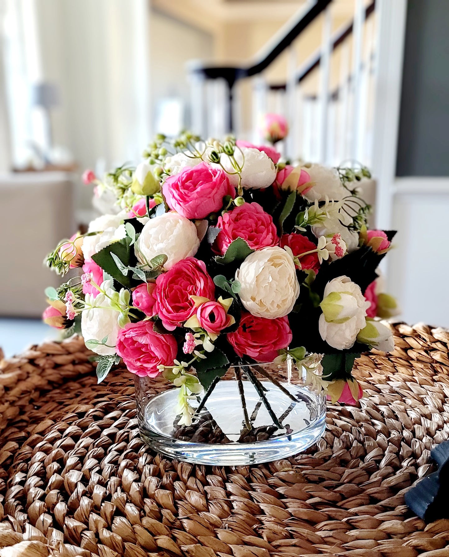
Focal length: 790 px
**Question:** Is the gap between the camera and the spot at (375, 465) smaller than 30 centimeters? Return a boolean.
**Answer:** false

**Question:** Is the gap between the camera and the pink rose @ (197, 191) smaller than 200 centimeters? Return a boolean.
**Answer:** true

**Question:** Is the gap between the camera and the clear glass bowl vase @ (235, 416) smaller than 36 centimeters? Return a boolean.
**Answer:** false

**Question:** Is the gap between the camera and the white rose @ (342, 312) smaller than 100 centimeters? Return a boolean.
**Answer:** true

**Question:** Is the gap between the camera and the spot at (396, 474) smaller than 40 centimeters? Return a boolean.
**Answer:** false

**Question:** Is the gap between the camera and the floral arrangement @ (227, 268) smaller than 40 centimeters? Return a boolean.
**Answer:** false

